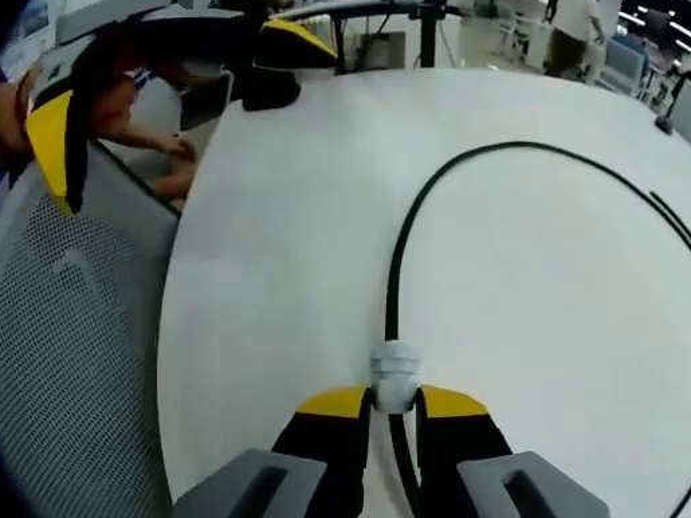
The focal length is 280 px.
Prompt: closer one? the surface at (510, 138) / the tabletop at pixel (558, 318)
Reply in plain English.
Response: Of the surface at (510, 138) and the tabletop at pixel (558, 318), the camera is closer to the tabletop at pixel (558, 318).

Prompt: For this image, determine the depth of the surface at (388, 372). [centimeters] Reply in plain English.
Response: In this image, the depth of the surface at (388, 372) is roughly 11.1 centimeters.

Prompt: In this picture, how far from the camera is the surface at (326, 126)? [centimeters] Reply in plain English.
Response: The distance between the lens and the surface at (326, 126) is 31.5 centimeters.

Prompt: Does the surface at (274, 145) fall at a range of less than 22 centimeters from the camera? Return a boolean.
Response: false

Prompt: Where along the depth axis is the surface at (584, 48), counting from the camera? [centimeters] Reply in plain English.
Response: Looking through the camera, the surface at (584, 48) is about 164.1 centimeters away.

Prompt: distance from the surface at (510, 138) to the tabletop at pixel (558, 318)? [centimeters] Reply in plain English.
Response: Between the surface at (510, 138) and the tabletop at pixel (558, 318), the distance is 22.7 centimeters.

